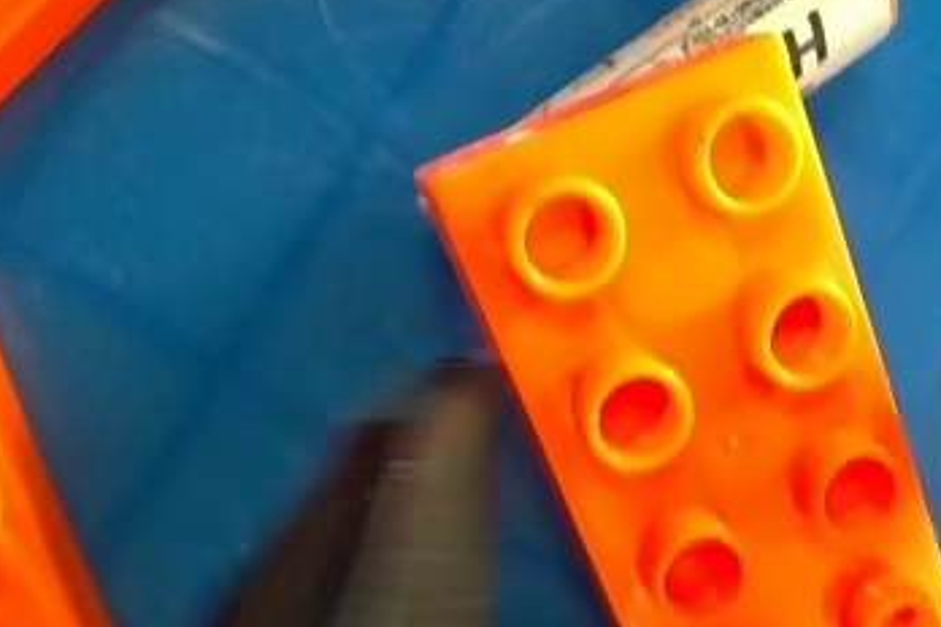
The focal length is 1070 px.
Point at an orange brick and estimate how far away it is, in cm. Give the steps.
Pixel: (709, 466)
Edges: (555, 477), (876, 333)
Size in pixels = √((876 − 555)² + (477 − 333)²) = 352 px
Physical size ≈ 3.1 cm
Depth = focal length × physical size ÷ size in pixels = 1070 × 3.1 ÷ 352 = 9.4 cm
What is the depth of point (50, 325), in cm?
10.5
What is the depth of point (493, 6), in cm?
11.5
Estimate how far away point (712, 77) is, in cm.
9.0
